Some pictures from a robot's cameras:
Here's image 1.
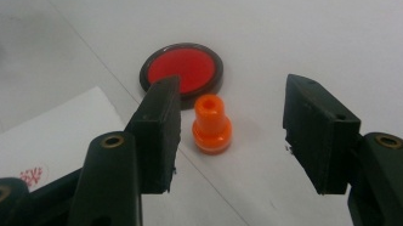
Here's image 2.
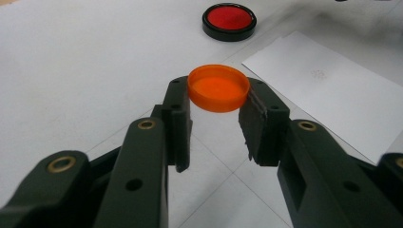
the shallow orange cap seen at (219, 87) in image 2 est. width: 3.1 cm
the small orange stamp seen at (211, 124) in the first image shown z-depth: 15.7 cm
